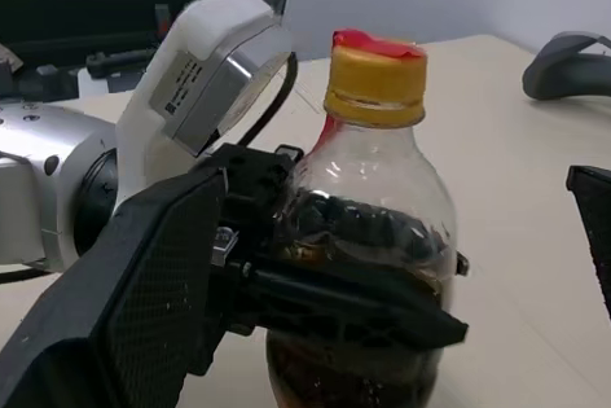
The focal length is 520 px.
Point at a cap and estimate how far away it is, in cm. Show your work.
Position in the image: (377, 75)
Endpoints: (331, 73), (424, 86)
Span in pixels = √((424 − 331)² + (86 − 73)²) = 94 px
Actual span ≈ 2.7 cm
Depth = focal length × actual span ÷ span in pixels = 520 × 2.7 ÷ 94 = 14.9 cm
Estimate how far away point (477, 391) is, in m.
0.280
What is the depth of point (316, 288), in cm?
14.8
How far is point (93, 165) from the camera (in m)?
0.192
